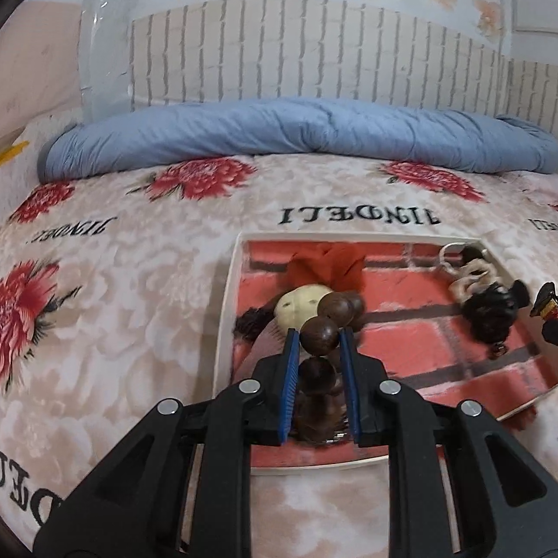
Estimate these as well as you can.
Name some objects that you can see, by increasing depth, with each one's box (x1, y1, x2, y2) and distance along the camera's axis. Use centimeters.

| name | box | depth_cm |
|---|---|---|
| red fabric bow | [286, 243, 365, 292] | 22.5 |
| red brick-pattern tray | [237, 241, 558, 468] | 23.6 |
| beige hair tie | [449, 259, 500, 305] | 27.7 |

